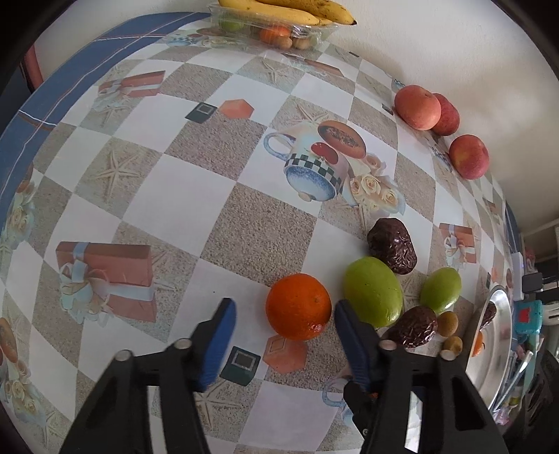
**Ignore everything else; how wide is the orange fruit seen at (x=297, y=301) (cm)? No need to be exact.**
4 cm

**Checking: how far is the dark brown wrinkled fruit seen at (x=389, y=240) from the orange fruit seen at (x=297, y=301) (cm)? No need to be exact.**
8 cm

